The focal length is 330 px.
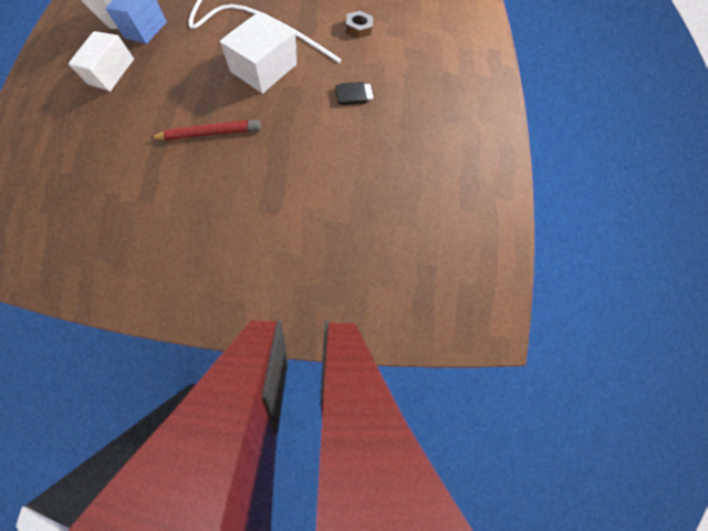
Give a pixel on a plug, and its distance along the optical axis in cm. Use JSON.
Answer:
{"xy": [353, 93], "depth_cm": 32.2}

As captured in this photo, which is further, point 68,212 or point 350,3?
point 350,3

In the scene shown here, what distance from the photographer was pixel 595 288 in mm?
1214

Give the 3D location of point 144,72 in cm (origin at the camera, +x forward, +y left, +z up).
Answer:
(30.4, 26.2, 24.1)

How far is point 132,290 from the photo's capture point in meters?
0.286

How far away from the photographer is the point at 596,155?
1282 mm

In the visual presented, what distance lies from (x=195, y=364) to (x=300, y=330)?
89.5cm

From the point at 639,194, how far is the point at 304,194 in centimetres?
193.9

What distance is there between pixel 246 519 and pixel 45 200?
0.449 m

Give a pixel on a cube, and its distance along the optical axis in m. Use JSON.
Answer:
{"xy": [260, 51], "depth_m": 0.266}

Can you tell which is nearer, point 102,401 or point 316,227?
point 316,227

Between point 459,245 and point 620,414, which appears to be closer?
point 459,245

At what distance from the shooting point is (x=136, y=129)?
29.8cm

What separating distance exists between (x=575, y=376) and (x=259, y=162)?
1497 millimetres

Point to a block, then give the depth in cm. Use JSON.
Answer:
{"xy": [136, 18], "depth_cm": 26.0}

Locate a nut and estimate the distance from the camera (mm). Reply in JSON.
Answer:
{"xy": [360, 20], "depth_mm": 334}

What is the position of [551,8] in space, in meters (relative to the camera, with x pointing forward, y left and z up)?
(1.371, -1.254, 1.633)

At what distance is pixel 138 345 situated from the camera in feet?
3.209

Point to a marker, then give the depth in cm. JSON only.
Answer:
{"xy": [209, 129], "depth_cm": 29.8}

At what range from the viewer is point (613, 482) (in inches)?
46.03

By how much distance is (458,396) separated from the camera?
43.28 inches

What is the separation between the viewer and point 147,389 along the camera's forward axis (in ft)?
3.175
